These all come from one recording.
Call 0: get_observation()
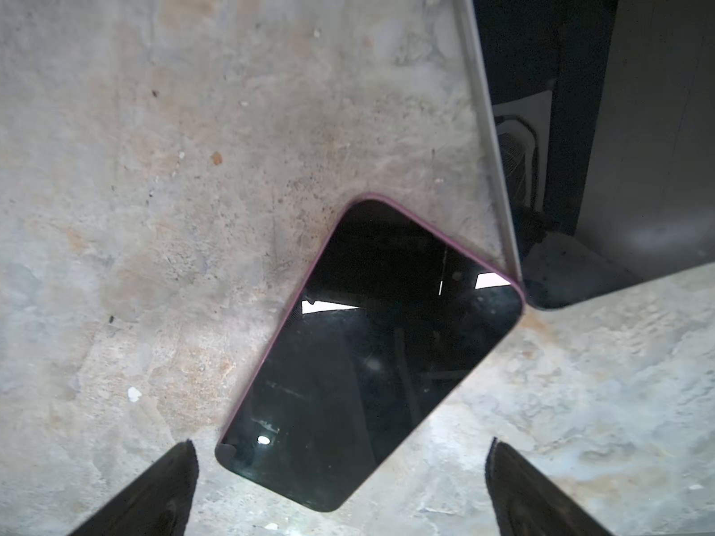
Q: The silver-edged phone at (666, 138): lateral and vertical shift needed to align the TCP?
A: Right by 9.0 centimeters, up by 8.5 centimeters
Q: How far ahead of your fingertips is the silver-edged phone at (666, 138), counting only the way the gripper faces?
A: 2.7 centimeters
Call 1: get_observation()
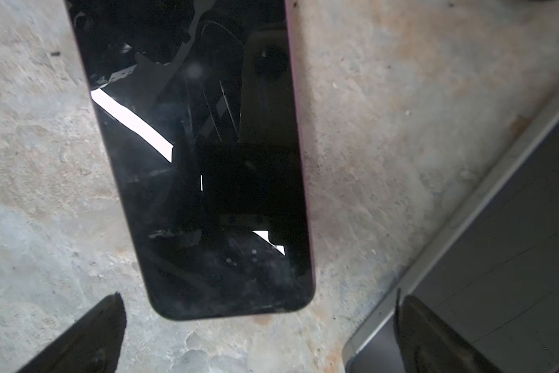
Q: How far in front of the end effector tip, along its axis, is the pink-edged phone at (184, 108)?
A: 3.3 centimeters
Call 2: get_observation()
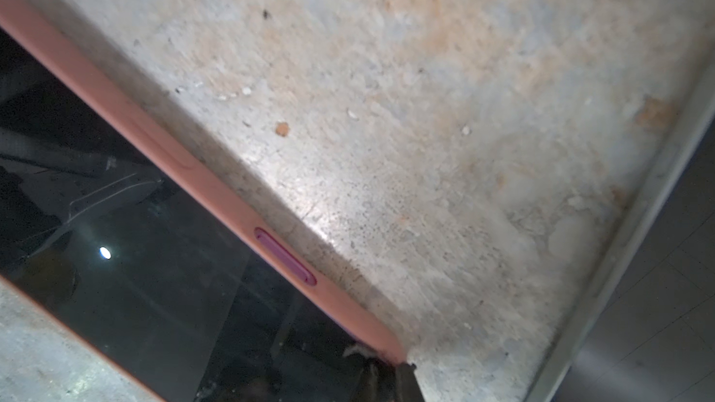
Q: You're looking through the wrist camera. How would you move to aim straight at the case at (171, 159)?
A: Left by 5.0 centimeters, up by 5.9 centimeters
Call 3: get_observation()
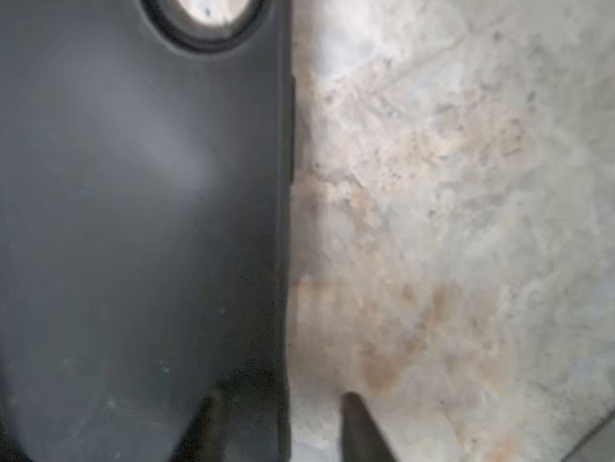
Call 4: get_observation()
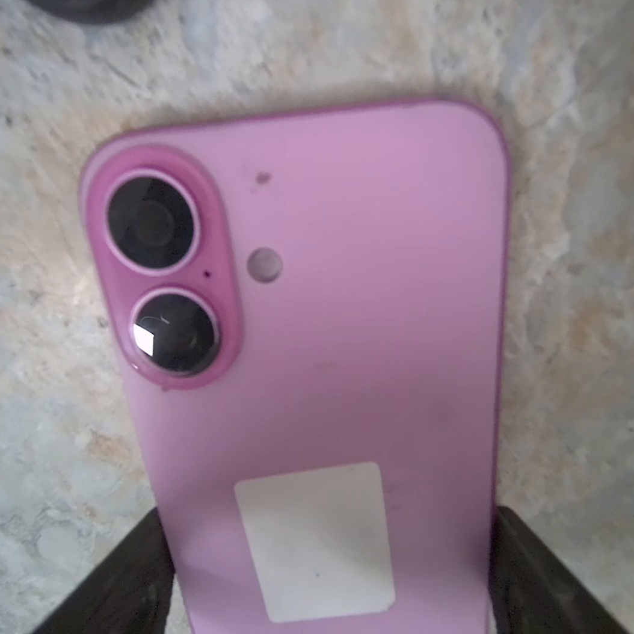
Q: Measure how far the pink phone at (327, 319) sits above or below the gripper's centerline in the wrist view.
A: Up by 5.3 centimeters
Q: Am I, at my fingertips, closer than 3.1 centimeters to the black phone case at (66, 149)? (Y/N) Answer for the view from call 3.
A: N
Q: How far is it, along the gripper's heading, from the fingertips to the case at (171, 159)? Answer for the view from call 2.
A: 1.6 centimeters
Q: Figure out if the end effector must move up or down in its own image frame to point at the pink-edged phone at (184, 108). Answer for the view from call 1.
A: Up
